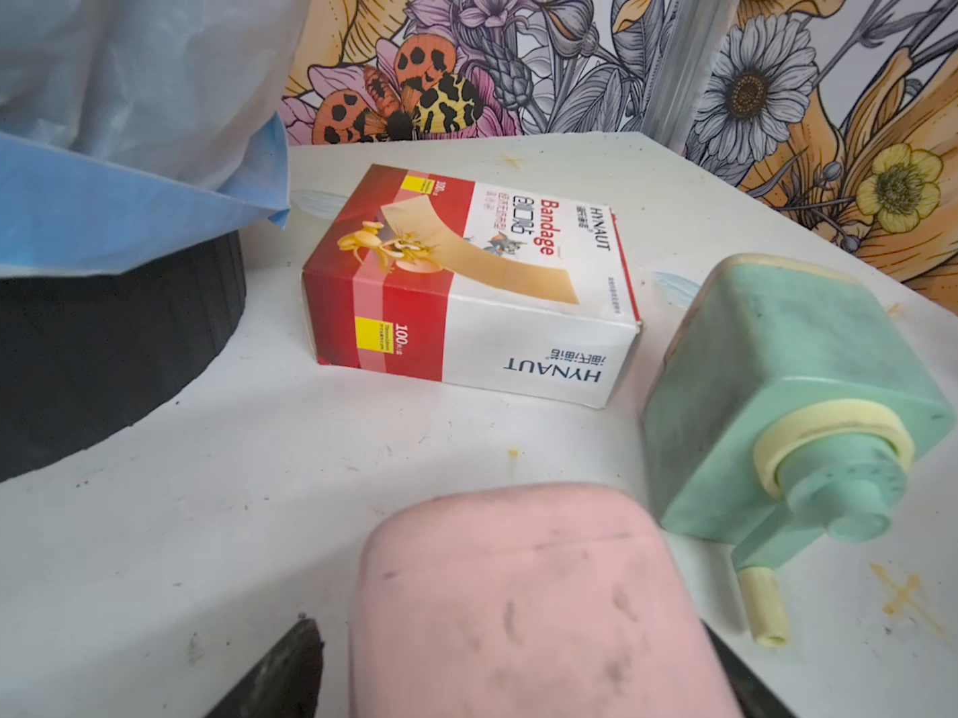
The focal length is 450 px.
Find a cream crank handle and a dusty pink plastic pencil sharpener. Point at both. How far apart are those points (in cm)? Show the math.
Cream crank handle: pixel (764, 609), depth ~ 13.7 cm
Dusty pink plastic pencil sharpener: pixel (535, 712), depth ~ 5.5 cm
Offset across the image ~ 8.0 cm
Depth offset = 13.7 - 5.5 = 8.2 cm
Straight-line distance = sqrt(offset across the image**2 + depth offset**2) = sqrt(8.0**2 + 8.2**2) = 11.5 cm
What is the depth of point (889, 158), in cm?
37.8
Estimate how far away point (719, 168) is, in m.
0.506
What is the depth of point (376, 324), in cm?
18.1
